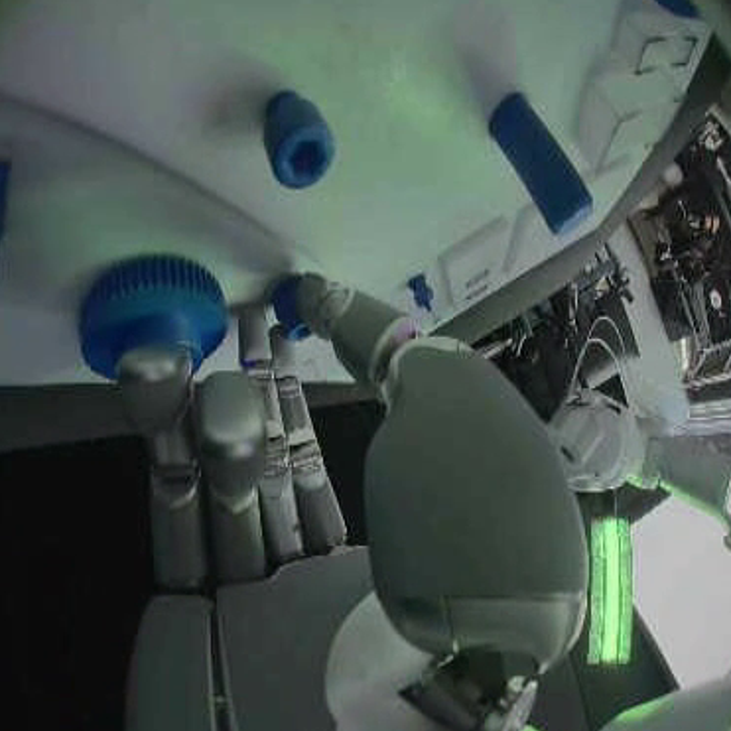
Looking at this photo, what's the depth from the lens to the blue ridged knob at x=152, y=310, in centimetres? 7 cm
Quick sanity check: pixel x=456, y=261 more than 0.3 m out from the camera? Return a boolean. False
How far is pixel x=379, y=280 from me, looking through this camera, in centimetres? 17 cm
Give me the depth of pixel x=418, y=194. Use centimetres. 10 cm
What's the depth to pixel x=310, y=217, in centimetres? 9 cm
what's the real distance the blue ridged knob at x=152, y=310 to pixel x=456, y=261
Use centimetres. 17 cm
